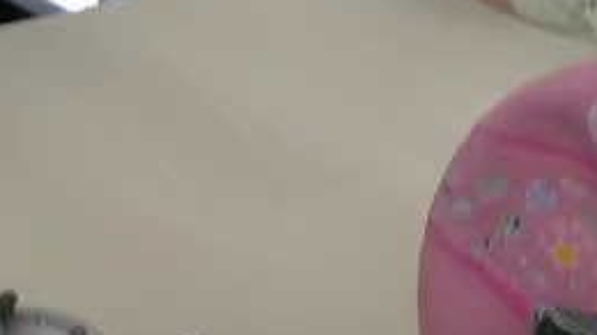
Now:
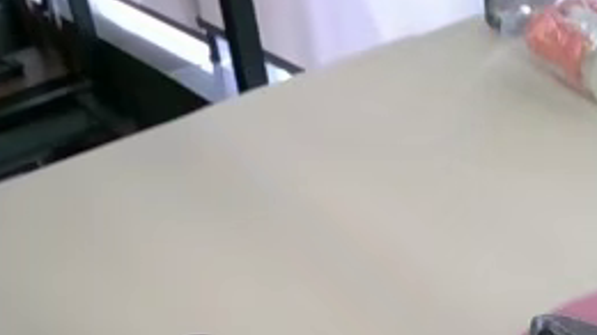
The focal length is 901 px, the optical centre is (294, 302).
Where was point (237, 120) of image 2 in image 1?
[130, 16]
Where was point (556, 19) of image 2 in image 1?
out of view
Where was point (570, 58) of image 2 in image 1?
out of view
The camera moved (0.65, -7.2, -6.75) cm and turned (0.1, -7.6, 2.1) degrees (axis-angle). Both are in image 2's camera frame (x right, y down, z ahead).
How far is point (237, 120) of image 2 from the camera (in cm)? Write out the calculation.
In image 1: (130, 16)
Lens distortion: small
With the camera's turn undone = (130, 16) rotated by (-0.1, 7.6, -2.1) degrees = (241, 26)
Disparity in y = 26 - 120 = -94 px
Pixels from centre = 26 - 302 = -276 px
Depth = (focal length × move down - pixels from centre × move ahead) / disparity = (901 × (-7.2) - (-276) × (-6.75)) / (-94) = (-6487.2 - 1863) / (-94) = -8350.2 / (-94) = 88.8 cm
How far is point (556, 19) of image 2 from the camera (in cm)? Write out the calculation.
In image 1: out of view, so can't triangulate
Depth ≈ 79.2 cm
